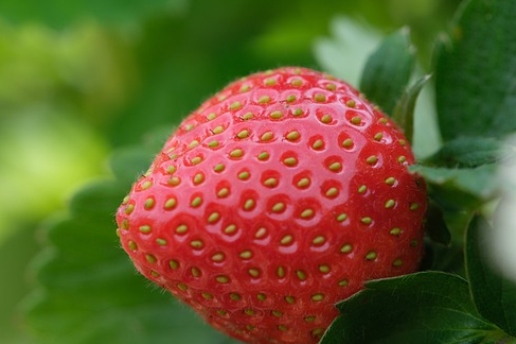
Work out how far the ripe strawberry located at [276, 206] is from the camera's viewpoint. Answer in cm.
15.6 centimetres
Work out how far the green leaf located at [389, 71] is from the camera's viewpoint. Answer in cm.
17.7 centimetres
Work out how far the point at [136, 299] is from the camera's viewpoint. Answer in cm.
19.5 centimetres
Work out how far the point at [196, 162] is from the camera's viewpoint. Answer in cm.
15.9 centimetres
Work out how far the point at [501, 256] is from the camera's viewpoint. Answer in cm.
15.3 centimetres
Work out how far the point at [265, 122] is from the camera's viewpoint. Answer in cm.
16.1 centimetres
